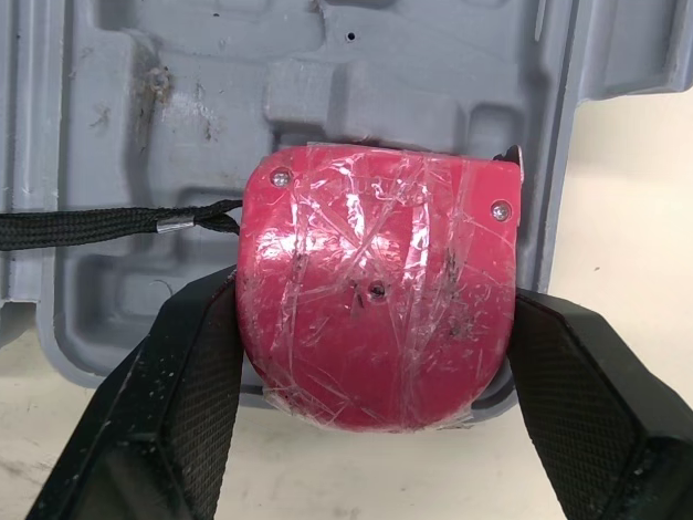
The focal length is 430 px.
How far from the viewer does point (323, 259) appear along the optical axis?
0.278ft

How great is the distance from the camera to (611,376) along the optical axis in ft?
0.209

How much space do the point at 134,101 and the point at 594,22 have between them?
0.109 m

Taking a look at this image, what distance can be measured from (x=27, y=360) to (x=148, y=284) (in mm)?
44

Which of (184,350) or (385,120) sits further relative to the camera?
(385,120)

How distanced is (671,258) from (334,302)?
0.106 metres

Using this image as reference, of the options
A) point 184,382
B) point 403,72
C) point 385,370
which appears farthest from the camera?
point 403,72

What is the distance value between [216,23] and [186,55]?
0.44 inches

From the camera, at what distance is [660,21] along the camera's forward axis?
0.290 ft

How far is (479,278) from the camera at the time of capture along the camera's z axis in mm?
87

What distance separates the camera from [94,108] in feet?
0.330

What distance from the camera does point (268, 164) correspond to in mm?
88

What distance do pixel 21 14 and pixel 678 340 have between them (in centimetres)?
19.3

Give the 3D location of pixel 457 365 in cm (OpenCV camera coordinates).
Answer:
(2.2, 2.1, 8.6)

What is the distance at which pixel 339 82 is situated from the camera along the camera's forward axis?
10.4cm

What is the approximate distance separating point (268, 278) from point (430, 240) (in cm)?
3.3

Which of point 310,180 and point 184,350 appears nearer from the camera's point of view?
point 184,350

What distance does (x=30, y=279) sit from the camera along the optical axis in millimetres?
101

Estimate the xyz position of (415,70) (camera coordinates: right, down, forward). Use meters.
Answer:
(0.017, -0.048, 0.110)

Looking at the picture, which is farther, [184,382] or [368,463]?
[368,463]

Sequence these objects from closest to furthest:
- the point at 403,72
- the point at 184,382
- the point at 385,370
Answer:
the point at 184,382
the point at 385,370
the point at 403,72

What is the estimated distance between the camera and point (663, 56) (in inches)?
3.43

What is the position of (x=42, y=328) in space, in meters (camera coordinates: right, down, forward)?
(-0.071, 0.016, 0.100)
